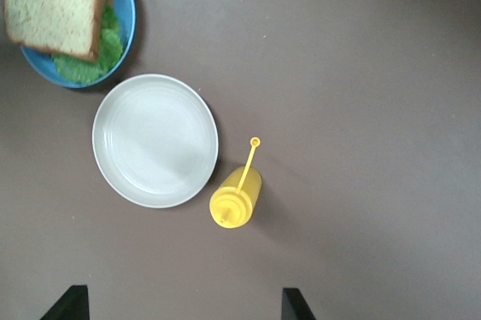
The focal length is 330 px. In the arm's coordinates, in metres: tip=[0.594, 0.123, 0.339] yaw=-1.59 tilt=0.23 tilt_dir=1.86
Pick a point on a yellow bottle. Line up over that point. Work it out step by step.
Yellow bottle: at (233, 200)
Going straight down, the gripper lands at: (238, 196)
Gap right in the image ~ -0.005 m
Gap up in the image ~ -0.005 m
Image right, in the arm's axes = (cos(yaw), sin(yaw)) = (cos(-1.59), sin(-1.59)) = (-0.019, -1.000)
Image up, in the arm's axes = (-sin(yaw), cos(yaw)) = (1.000, -0.019)
Move = gap right * image right + gap up * image up = -0.005 * (-0.019, -1.000) + (-0.005) * (1.000, -0.019) = (-0.005, 0.005) m
Goal = tip + move = (0.594, 0.123) + (-0.005, 0.005) = (0.589, 0.128) m
Length of the move = sqrt((-0.005)**2 + 0.005**2) = 0.007 m
Lined up to begin with (within 0.02 m)? 0.007 < 0.02, so yes
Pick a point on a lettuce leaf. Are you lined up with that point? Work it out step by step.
Lettuce leaf: at (75, 70)
Going straight down, the gripper lands at: (238, 196)
Gap right in the image ~ -0.258 m
Gap up in the image ~ 0.153 m
Image right, in the arm's axes = (cos(yaw), sin(yaw)) = (cos(-1.59), sin(-1.59)) = (-0.019, -1.000)
Image up, in the arm's axes = (-sin(yaw), cos(yaw)) = (1.000, -0.019)
Move = gap right * image right + gap up * image up = -0.258 * (-0.019, -1.000) + 0.153 * (1.000, -0.019) = (0.158, 0.255) m
Goal = tip + move = (0.594, 0.123) + (0.158, 0.255) = (0.752, 0.378) m
Length of the move = sqrt(0.158**2 + 0.255**2) = 0.300 m
Lined up (within 0.02 m)? 0.300 >= 0.02, so no
